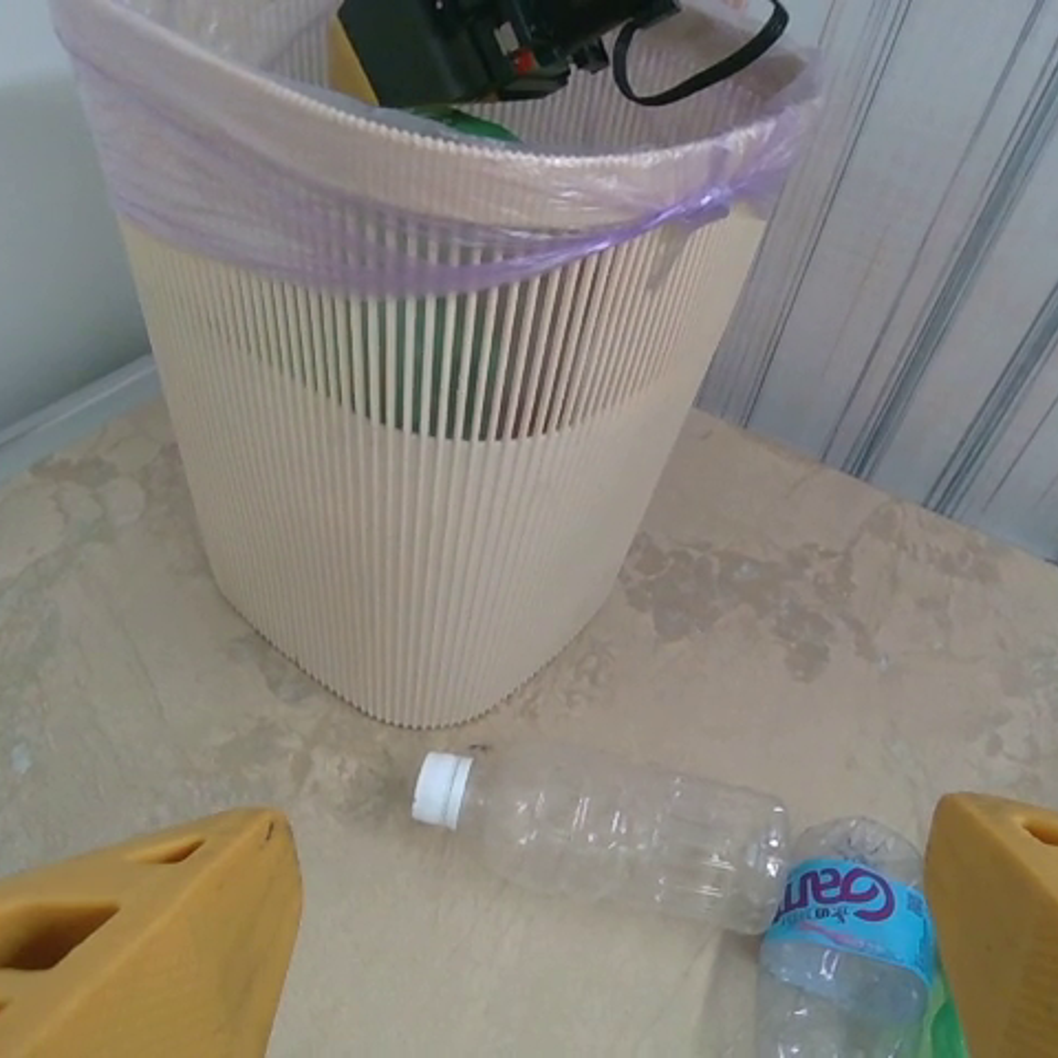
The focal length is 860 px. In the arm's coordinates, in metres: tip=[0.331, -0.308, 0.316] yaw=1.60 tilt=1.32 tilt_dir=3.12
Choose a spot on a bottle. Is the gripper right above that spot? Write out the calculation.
Bottle: pixel (569, 821)
Where the gripper would land: below the image
Gap right in the image: about 0.031 m
Gap up in the image: about 0.146 m
Image right, in the arm's axes = (cos(yaw), sin(yaw)) = (cos(1.60), sin(1.60)) = (-0.029, 1.000)
Image up, in the arm's axes = (-sin(yaw), cos(yaw)) = (-1.000, -0.029)
Move = gap right * image right + gap up * image up = 0.031 * (-0.029, 1.000) + 0.146 * (-1.000, -0.029) = (-0.147, 0.027) m
Goal = tip + move = (0.331, -0.308) + (-0.147, 0.027) = (0.184, -0.281) m
Distance to move = sqrt((-0.147)^2 + 0.027^2) = 0.149 m
Lined up (within 0.02 m)? 0.149 >= 0.02, so no
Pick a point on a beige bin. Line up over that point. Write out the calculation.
Beige bin: pixel (422, 472)
Where the gripper would land: below the image
Gap right in the image: about -0.045 m
Gap up in the image: about 0.191 m
Image right, in the arm's axes = (cos(yaw), sin(yaw)) = (cos(1.60), sin(1.60)) = (-0.029, 1.000)
Image up, in the arm's axes = (-sin(yaw), cos(yaw)) = (-1.000, -0.029)
Move = gap right * image right + gap up * image up = -0.045 * (-0.029, 1.000) + 0.191 * (-1.000, -0.029) = (-0.190, -0.051) m
Goal = tip + move = (0.331, -0.308) + (-0.190, -0.051) = (0.141, -0.359) m
Distance to move = sqrt((-0.190)^2 + (-0.051)^2) = 0.197 m
Lined up before the move (within 0.02 m)? 0.197 >= 0.02, so no
